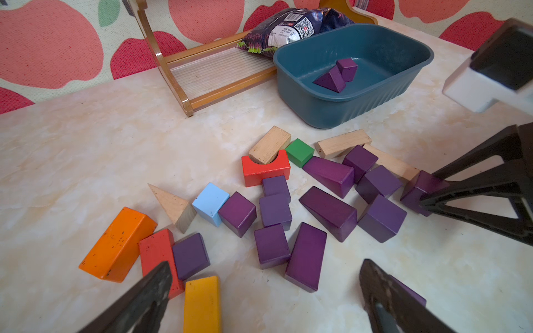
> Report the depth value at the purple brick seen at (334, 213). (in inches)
7.9 in.
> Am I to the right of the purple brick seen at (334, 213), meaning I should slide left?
No.
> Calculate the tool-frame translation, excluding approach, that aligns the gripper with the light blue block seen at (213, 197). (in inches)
2.1 in to the left; 1.4 in down.
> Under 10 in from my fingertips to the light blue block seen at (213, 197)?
Yes.
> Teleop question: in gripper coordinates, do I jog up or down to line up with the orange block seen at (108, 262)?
Down.
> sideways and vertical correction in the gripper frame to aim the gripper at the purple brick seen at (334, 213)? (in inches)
3.0 in to the right; 1.9 in down.
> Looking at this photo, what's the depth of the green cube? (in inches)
10.1 in.
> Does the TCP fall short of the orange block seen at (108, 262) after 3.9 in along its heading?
No.
